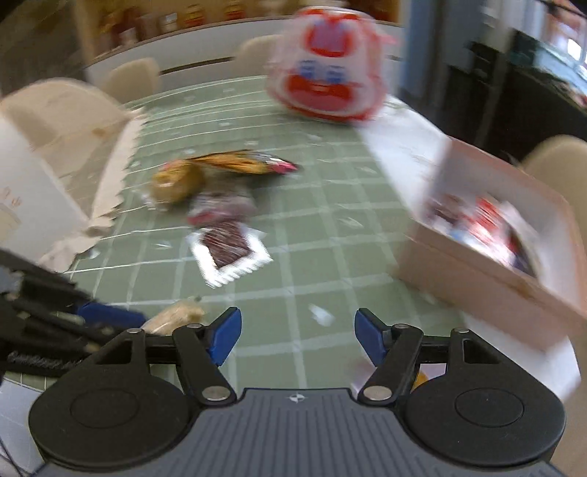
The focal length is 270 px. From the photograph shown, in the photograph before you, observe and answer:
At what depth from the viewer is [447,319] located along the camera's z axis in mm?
201

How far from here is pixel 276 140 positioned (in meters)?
0.395

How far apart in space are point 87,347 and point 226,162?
9.14 inches

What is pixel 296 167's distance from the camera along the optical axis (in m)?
0.343

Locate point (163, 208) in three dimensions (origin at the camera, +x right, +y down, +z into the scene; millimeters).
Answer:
(-158, -45, 296)

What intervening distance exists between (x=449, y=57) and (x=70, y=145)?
295.1 cm

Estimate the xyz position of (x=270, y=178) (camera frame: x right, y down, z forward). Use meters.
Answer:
(-0.032, -0.083, 0.325)

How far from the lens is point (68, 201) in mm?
251

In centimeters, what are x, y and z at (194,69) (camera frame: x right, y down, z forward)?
(-50.2, -87.9, 107.7)

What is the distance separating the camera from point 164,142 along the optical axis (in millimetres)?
419

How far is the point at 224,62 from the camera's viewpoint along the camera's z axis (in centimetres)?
108.3

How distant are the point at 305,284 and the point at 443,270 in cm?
11.4

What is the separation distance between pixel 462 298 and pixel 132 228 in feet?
1.128

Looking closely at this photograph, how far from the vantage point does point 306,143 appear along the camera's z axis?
38.8 centimetres

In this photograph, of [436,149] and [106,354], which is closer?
[106,354]

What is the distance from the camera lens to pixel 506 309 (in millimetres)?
169

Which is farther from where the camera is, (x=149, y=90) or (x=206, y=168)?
(x=149, y=90)

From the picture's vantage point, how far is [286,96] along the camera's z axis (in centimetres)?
42.3

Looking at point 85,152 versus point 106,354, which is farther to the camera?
point 85,152

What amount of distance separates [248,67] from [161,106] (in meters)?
0.452

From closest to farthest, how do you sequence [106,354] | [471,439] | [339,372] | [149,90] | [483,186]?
1. [471,439]
2. [106,354]
3. [339,372]
4. [483,186]
5. [149,90]

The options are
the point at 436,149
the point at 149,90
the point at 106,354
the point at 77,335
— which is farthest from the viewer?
the point at 149,90

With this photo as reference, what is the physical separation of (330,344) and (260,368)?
55mm
